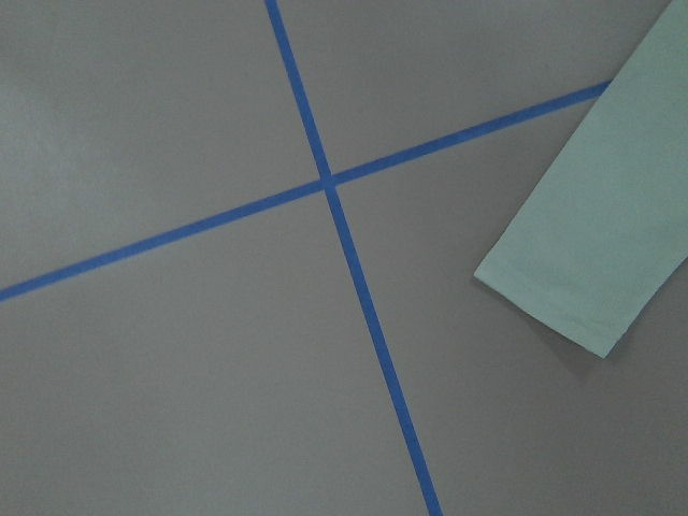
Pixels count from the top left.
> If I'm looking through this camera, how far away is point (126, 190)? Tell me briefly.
From where the picture was taken, point (126, 190) is about 435 millimeters away.
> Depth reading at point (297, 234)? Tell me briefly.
Point (297, 234) is at a depth of 422 millimeters.
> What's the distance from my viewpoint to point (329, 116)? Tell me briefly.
Seen from the camera, point (329, 116) lies at a depth of 429 millimeters.
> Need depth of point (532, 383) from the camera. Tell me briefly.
The camera sees point (532, 383) at a depth of 398 millimeters.
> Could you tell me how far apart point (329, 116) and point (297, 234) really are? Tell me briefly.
The real-world distance between point (329, 116) and point (297, 234) is approximately 105 millimeters.
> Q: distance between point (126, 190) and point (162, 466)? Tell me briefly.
The straight-line distance between point (126, 190) and point (162, 466) is 235 millimeters.
